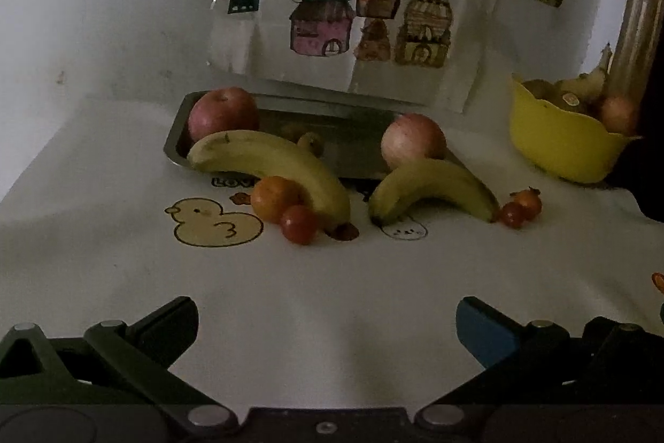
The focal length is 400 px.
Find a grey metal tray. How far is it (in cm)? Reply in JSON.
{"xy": [353, 130], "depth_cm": 50.2}
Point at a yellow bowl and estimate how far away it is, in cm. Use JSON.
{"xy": [570, 145], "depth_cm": 43.8}
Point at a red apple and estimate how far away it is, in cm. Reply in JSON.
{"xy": [222, 109], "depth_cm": 35.1}
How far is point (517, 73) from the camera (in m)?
0.564
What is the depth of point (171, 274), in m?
0.229
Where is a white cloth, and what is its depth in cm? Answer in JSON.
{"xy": [326, 324], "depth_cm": 21.9}
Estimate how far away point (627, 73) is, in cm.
48.0
